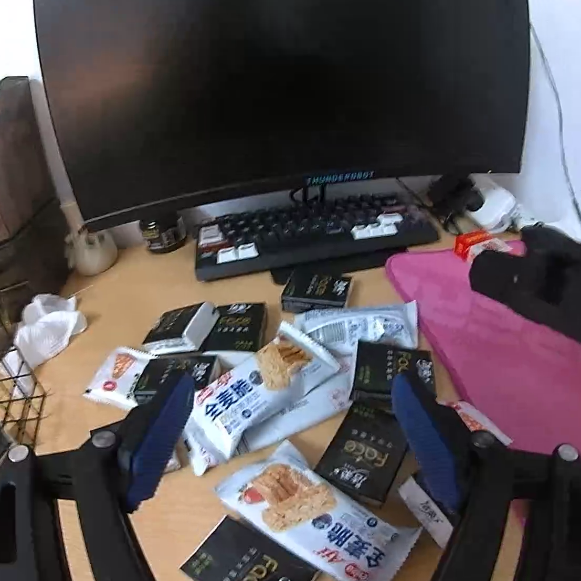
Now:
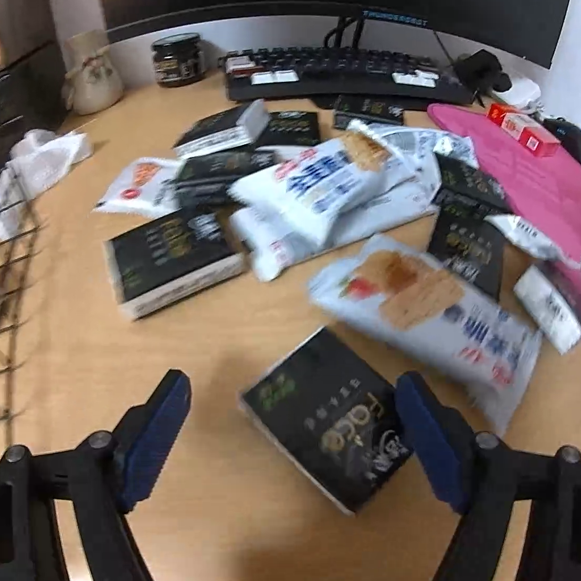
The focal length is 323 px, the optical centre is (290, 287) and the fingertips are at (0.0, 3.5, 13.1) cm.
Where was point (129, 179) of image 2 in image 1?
[110, 369]
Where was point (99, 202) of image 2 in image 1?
[87, 388]
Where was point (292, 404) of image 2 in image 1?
[213, 570]
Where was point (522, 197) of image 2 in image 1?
[470, 354]
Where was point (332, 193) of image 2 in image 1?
[238, 418]
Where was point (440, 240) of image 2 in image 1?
[337, 447]
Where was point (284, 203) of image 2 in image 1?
[203, 423]
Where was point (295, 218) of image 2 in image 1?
[211, 436]
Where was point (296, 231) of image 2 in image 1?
[212, 445]
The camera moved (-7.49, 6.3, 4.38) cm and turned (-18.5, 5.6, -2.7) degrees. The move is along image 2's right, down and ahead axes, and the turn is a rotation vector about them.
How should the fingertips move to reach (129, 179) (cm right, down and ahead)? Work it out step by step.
Same point in image 1: (110, 369)
Lens distortion: too large to triangulate
Depth ~ 20.3 cm
Right of the camera ~ -11.6 cm
Down from the camera ~ -7.8 cm
From the fingertips = (right, down, depth) - fingertips = (-11.6, -7.8, 20.3) - (0.0, 3.5, 13.1) = (-11.6, -11.3, 7.2) cm
Between the fingers? no
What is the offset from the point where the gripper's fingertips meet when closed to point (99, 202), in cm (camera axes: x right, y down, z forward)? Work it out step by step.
Same point in image 1: (87, 388)
Lens distortion: too large to triangulate
Depth ~ 18.8 cm
Right of the camera ~ -13.1 cm
Down from the camera ~ -5.9 cm
From the fingertips = (right, down, depth) - fingertips = (-13.1, -5.9, 18.8) - (0.0, 3.5, 13.1) = (-13.1, -9.4, 5.7) cm
Between the fingers? no
